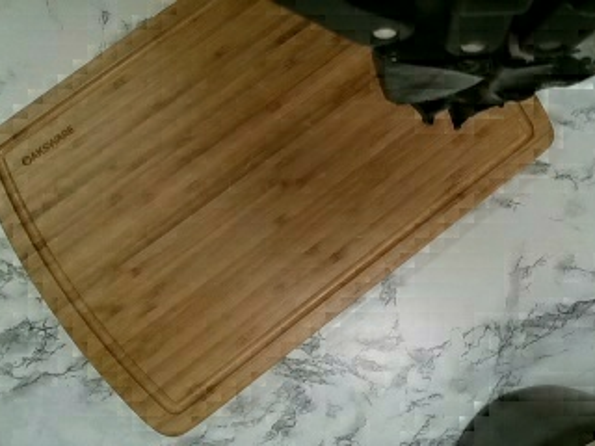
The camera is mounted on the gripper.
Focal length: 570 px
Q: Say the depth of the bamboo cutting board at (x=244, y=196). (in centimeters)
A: approx. 47.0 cm
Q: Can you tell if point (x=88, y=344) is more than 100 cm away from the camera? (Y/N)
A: N
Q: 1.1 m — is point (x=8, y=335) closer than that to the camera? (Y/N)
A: Y
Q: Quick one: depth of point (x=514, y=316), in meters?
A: approx. 0.457 m
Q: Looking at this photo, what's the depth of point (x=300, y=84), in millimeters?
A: approx. 481 mm
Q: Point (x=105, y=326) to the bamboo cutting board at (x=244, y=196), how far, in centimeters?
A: approx. 14.8 cm
